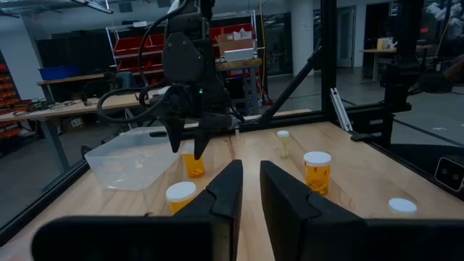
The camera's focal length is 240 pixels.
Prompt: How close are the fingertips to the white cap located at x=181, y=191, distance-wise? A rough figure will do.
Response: The white cap located at x=181, y=191 is 0.26 m away.

